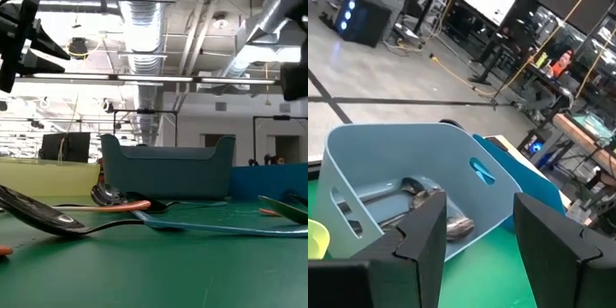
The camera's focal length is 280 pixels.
Hey, is the grey-blue bin seen at [410, 162] within 0.8 m of your fingertips right now?
(1) No
(2) Yes
Answer: 2
